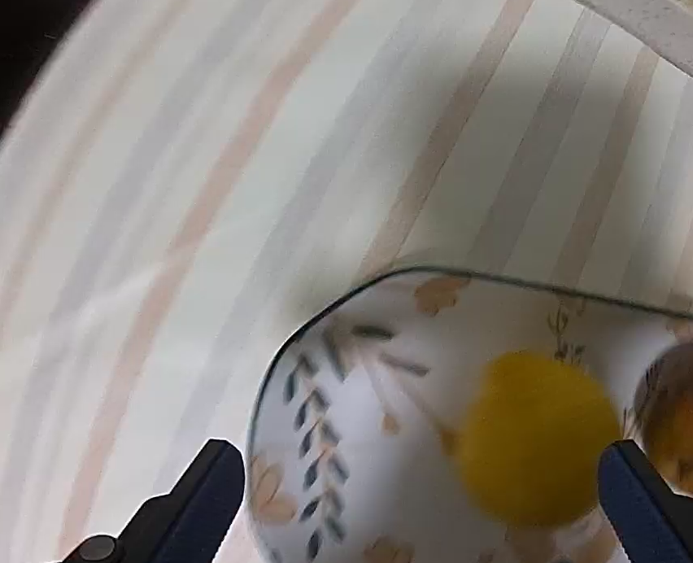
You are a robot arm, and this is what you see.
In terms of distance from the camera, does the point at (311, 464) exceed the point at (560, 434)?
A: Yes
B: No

A: Yes

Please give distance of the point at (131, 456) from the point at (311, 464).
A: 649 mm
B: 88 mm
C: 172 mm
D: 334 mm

B: 88 mm

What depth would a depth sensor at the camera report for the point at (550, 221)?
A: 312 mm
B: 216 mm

B: 216 mm

